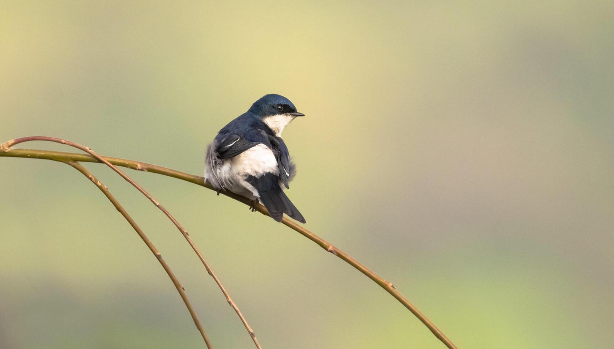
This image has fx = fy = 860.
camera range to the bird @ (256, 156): 0.588 m
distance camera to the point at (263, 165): 0.582 m
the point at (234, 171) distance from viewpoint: 0.585 m
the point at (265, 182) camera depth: 0.570 m
